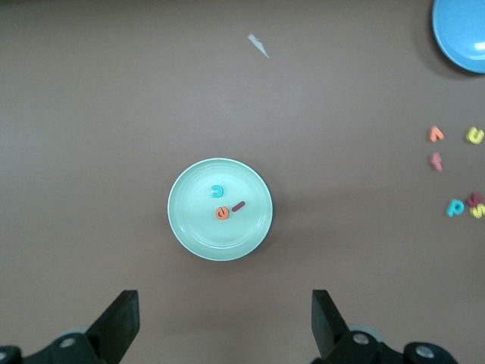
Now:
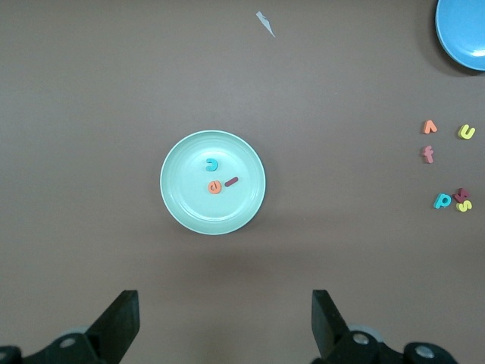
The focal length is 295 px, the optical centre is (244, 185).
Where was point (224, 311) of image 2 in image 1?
[242, 333]
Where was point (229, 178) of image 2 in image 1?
[236, 203]
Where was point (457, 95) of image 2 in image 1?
[461, 98]
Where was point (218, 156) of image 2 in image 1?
[223, 182]
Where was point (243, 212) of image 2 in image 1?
[253, 236]
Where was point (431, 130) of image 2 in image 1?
[437, 136]
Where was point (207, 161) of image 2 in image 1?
[212, 188]
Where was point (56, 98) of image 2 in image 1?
[59, 139]
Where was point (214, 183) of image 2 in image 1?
[221, 209]
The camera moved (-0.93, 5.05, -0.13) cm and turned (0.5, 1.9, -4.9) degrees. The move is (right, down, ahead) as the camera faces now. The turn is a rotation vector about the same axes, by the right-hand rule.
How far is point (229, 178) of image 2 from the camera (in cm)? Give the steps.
Same point in image 1: (236, 203)
Lens distortion: small
With the camera's turn undone = (236, 203) rotated by (-0.5, -1.9, 4.9) degrees = (225, 204)
Parallax in y = 204 - 178 = 26 px
Pixels from centre = 204 - 185 = 19 px
Depth = (focal length × move down - pixels from centre × move ahead) / parallax = (295 × 5.05 - 19 × (-0.13)) / 26 = (1489.75 - (-2.47)) / 26 = 1492.22 / 26 = 57.4 cm
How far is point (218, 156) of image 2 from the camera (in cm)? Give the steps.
Same point in image 1: (223, 182)
Lens distortion: small
With the camera's turn undone = (223, 182) rotated by (-0.5, -1.9, 4.9) degrees = (213, 182)
Parallax in y = 182 - 156 = 26 px
Pixels from centre = 182 - 185 = -3 px
Depth = (focal length × move down - pixels from centre × move ahead) / parallax = (295 × 5.05 - (-3) × (-0.13)) / 26 = (1489.75 - 0.39) / 26 = 1489.36 / 26 = 57.3 cm
